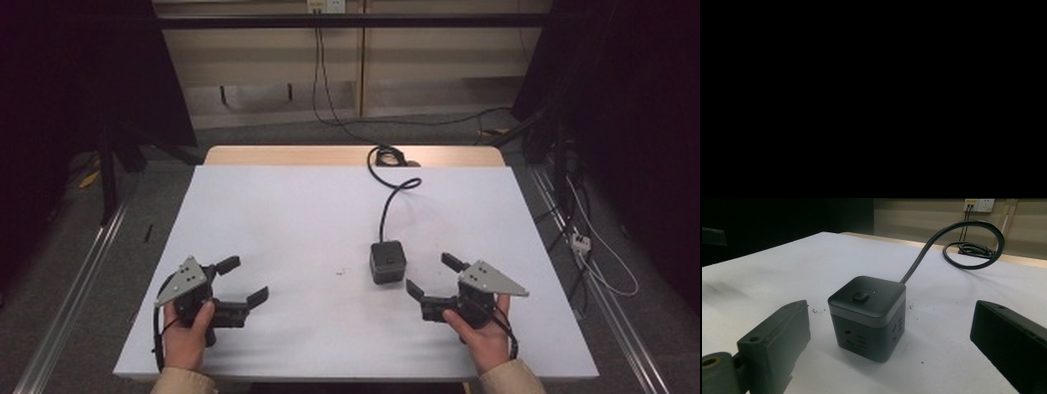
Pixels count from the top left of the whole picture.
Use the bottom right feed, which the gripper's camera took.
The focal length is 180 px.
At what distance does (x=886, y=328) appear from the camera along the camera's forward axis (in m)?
0.15

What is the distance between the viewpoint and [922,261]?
0.36 metres

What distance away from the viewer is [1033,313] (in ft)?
0.71

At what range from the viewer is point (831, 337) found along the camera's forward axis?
0.670ft

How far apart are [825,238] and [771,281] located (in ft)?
0.88

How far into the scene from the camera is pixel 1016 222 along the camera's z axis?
3.704ft

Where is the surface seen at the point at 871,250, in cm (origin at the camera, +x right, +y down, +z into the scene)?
(-0.8, -11.0, 43.9)

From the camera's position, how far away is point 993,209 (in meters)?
1.18

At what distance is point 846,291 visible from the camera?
175 mm

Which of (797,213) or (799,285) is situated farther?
(797,213)

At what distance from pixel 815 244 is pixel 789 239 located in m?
0.45

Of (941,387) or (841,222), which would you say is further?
(841,222)

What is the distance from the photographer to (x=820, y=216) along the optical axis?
995mm

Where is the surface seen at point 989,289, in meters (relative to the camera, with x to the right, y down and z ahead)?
(0.167, -0.009, 0.263)

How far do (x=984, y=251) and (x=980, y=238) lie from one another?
41.36 inches

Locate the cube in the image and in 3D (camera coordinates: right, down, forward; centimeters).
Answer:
(869, 317), at (-0.4, 1.7, 14.4)

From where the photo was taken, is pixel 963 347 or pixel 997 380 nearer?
pixel 997 380

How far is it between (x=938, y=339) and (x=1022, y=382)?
128 millimetres
